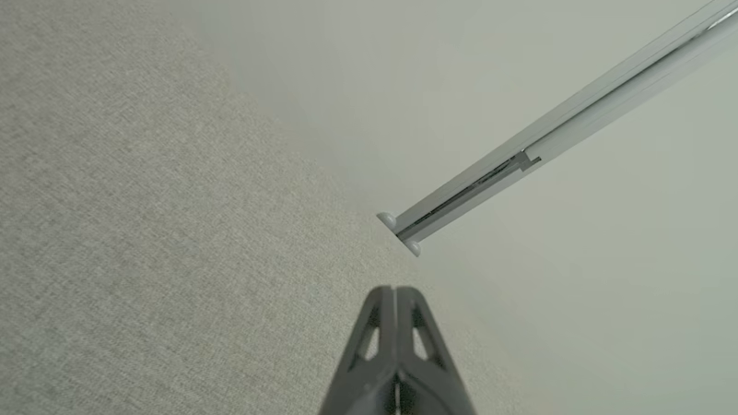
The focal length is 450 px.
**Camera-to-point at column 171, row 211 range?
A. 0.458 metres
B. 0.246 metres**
B

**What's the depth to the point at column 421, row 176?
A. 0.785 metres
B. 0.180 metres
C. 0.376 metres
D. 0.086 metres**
A

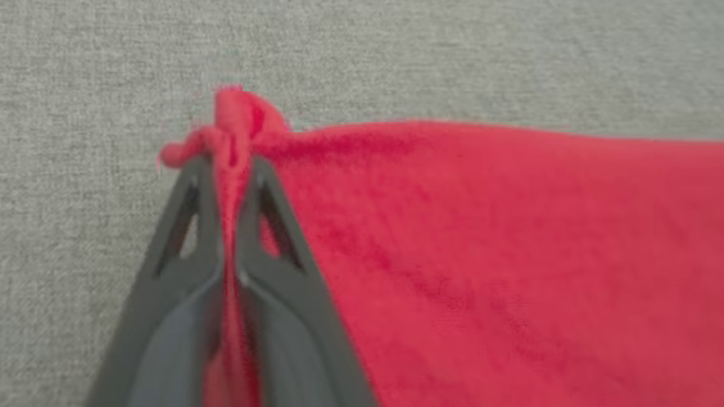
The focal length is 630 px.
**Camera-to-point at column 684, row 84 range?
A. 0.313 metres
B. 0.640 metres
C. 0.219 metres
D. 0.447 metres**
C

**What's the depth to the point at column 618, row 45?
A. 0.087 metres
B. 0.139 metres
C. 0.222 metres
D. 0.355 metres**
C

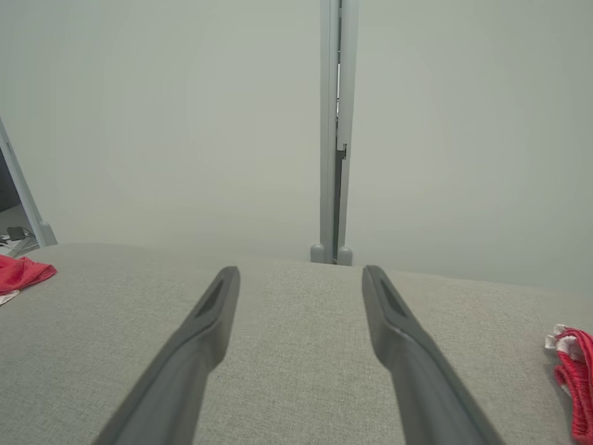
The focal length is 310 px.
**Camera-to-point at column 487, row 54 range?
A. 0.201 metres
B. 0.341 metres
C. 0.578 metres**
C

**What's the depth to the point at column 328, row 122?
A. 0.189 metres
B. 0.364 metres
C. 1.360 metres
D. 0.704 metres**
D

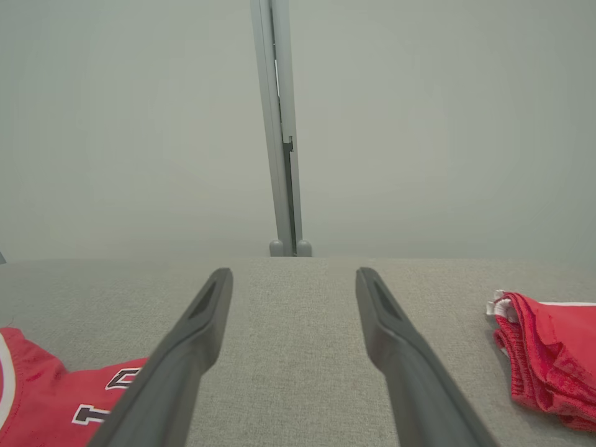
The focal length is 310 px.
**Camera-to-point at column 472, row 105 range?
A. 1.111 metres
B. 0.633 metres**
B

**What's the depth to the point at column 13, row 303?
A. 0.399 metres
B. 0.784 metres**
A

